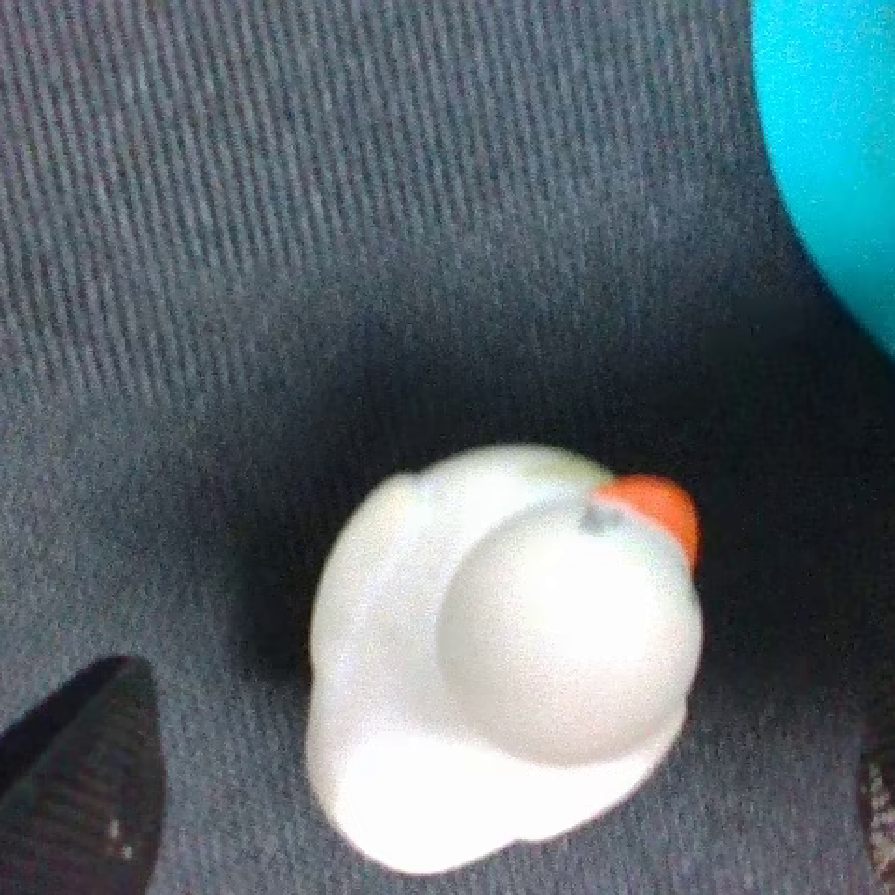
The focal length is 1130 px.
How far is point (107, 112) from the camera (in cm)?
13.3
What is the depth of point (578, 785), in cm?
12.2
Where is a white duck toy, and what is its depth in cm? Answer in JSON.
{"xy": [506, 642], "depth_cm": 11.1}
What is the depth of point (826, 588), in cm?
14.6
